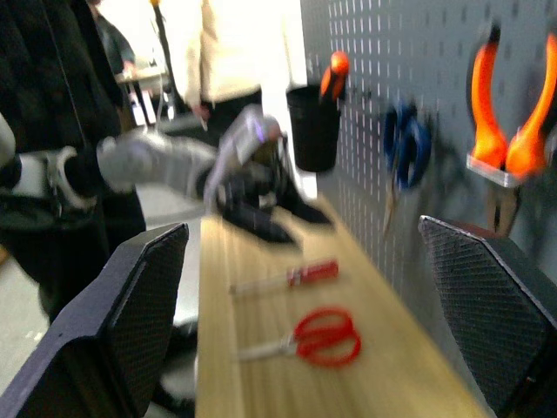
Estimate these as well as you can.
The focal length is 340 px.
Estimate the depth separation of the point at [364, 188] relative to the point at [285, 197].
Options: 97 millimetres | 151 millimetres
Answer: 151 millimetres
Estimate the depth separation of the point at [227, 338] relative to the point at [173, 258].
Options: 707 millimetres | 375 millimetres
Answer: 375 millimetres
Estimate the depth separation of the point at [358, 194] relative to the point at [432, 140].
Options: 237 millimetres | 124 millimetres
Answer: 237 millimetres
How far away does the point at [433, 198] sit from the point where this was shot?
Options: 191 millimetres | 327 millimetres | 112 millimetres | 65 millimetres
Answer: 327 millimetres
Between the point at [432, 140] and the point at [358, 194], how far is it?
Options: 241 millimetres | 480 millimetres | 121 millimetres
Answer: 241 millimetres
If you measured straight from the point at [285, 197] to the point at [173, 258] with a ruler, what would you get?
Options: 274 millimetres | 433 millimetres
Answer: 274 millimetres
